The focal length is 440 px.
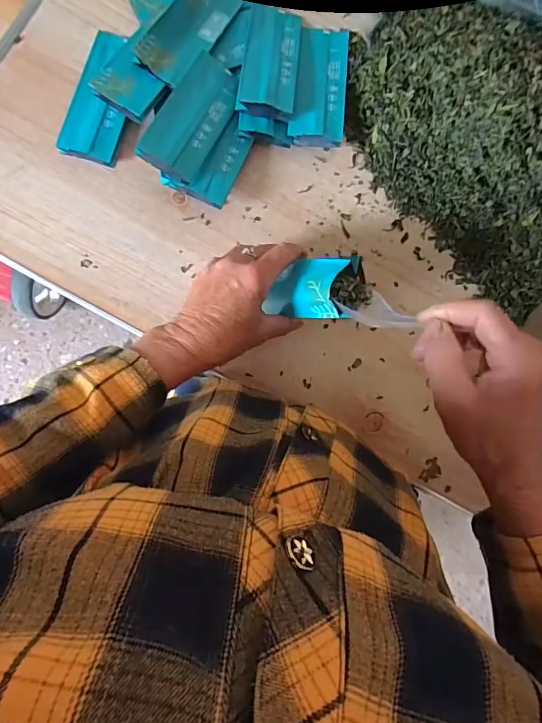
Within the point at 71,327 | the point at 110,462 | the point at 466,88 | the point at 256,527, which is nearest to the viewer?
the point at 256,527

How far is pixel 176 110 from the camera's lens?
0.41 metres

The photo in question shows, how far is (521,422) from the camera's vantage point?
0.821 ft

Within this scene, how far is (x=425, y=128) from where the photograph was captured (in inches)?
17.03

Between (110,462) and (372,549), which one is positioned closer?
(372,549)

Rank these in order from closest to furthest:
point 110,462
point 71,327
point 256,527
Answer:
point 256,527 < point 110,462 < point 71,327

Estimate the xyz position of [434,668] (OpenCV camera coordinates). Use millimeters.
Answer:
(60, 112, 162)

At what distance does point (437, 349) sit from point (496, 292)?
0.23 meters

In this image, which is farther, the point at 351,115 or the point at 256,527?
the point at 351,115

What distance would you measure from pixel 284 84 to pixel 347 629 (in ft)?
1.51

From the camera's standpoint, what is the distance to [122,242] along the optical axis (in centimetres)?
43.8

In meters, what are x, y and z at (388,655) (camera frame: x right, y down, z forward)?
(0.041, 0.103, 0.155)

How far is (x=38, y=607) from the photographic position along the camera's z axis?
0.14 m

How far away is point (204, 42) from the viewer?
17.22 inches

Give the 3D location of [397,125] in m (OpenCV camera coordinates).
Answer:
(0.127, -0.235, 0.441)

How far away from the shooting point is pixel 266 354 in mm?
439

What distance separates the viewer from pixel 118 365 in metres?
0.31

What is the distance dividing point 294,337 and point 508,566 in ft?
0.85

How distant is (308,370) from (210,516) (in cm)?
26.6

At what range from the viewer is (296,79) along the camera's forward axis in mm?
440

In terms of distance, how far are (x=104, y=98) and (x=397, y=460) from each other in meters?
0.45

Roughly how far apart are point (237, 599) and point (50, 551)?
0.221ft

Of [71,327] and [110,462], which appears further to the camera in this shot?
[71,327]
